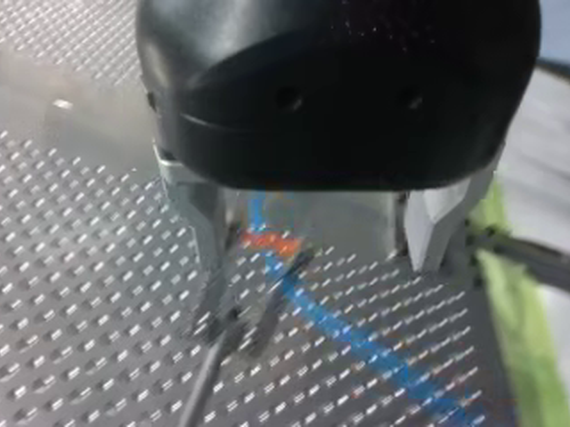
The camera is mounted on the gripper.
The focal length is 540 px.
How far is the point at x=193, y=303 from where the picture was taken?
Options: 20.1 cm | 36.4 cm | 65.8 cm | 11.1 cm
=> 36.4 cm
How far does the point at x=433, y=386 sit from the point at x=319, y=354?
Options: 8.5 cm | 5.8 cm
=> 8.5 cm
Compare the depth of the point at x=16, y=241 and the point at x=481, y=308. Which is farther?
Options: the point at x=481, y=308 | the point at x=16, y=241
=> the point at x=481, y=308
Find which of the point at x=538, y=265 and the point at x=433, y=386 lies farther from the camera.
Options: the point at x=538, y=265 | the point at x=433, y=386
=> the point at x=538, y=265
